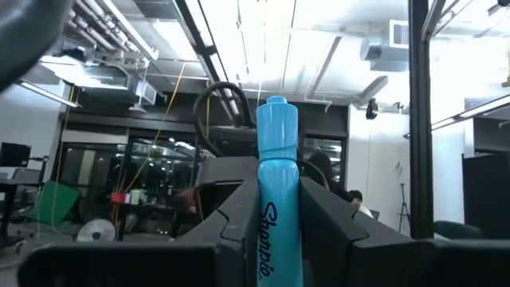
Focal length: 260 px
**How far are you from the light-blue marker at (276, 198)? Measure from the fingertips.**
approx 1.2cm

